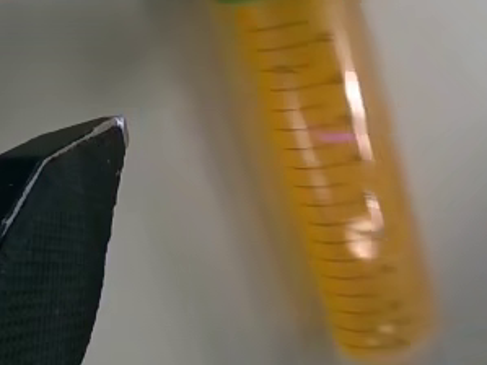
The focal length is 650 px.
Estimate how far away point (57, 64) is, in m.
0.135
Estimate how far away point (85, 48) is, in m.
0.137
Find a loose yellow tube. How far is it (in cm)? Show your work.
Pixel: (326, 180)
Edge pixels: (255, 152), (390, 129)
Size in the image = sqrt((390 - 255)**2 + (152 - 129)**2) = 137 px
Real size ~ 3.3 cm
Distance = focal length * real size / size in the image = 650 * 3.3 / 137 = 15.7 cm
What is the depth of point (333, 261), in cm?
15.6
